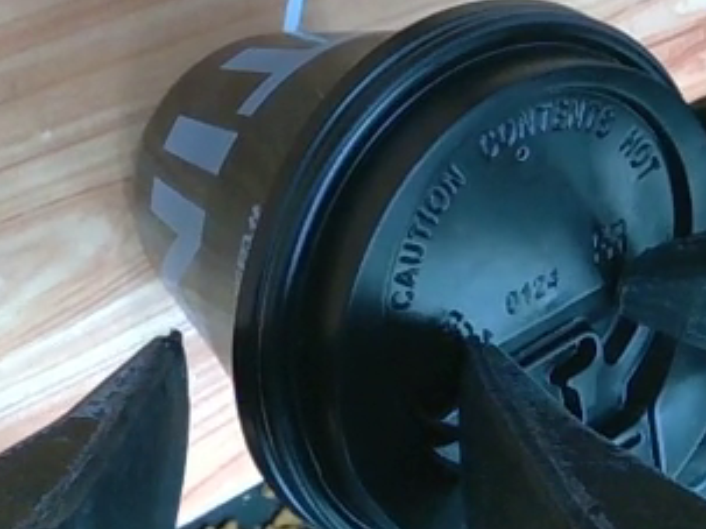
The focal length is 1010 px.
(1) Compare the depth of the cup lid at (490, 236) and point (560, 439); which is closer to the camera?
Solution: Point (560, 439).
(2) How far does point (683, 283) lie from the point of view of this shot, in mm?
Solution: ~146 mm.
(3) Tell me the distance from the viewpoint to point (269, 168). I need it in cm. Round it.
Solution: ~15 cm.
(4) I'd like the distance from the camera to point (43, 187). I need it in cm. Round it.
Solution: ~21 cm.
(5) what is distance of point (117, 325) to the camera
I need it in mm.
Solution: ~228 mm.
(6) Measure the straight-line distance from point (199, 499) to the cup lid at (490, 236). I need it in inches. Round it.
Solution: ~6 in.
